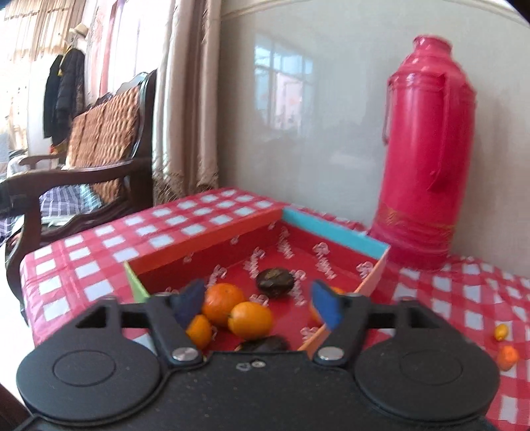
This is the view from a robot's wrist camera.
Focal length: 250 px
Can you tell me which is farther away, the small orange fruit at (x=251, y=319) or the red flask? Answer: the red flask
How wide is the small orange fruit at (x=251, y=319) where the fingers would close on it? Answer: about 3.5 cm
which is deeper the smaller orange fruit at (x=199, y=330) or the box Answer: the box
